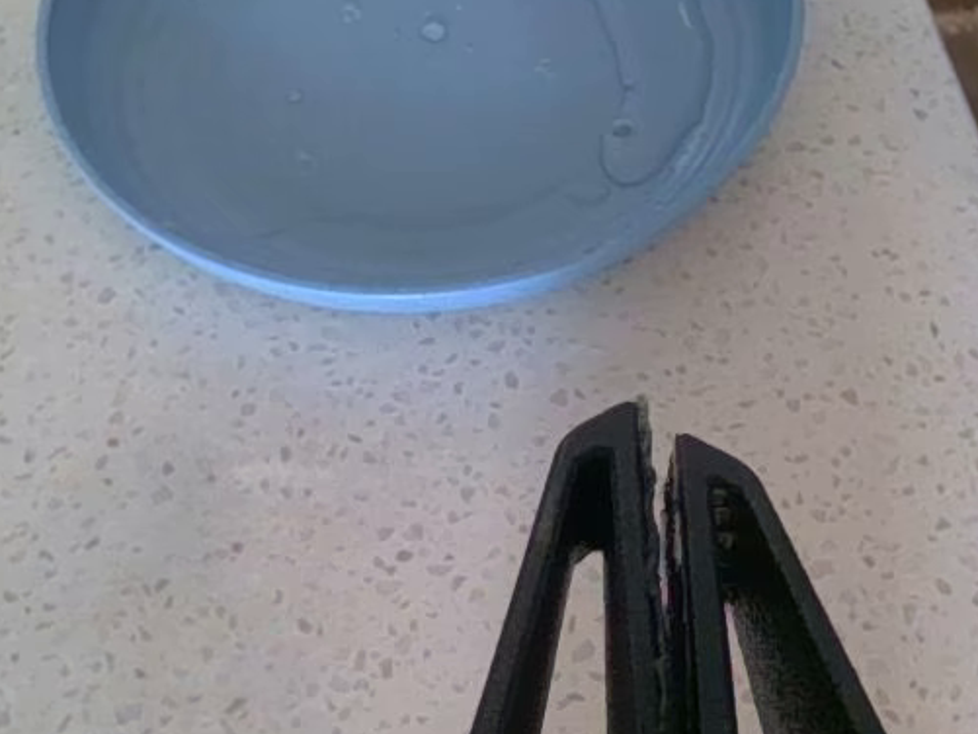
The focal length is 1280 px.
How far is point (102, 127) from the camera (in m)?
0.341
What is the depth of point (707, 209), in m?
0.343
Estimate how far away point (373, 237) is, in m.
0.335
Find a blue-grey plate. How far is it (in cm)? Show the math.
Pixel: (428, 2)
Endpoints: (40, 50), (799, 50)
Span in pixels = 799 − 40 = 759 px
True span ≈ 20.3 cm
Depth = focal length × true span ÷ span in pixels = 1280 × 20.3 ÷ 759 = 34.2 cm
